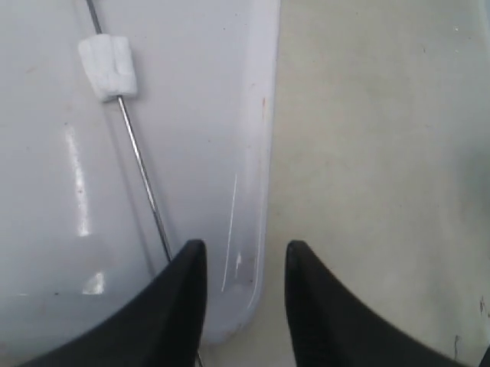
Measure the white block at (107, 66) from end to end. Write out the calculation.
True span: about 2.9 cm
Edge pixels: (101, 34), (113, 98)
Apparent span = sqrt((113 - 101)^2 + (98 - 34)^2) = 65 px
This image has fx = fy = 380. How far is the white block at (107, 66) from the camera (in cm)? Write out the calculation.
Distance from the camera = focal length * true span / apparent span = 380 * 2.9 / 65 = 17.0 cm
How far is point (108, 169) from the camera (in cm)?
16.5
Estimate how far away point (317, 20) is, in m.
0.312
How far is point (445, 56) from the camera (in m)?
0.532
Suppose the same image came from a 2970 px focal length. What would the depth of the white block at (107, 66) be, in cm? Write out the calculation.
Distance from the camera = focal length * true span / apparent span = 2970 * 2.9 / 65 = 132.5 cm
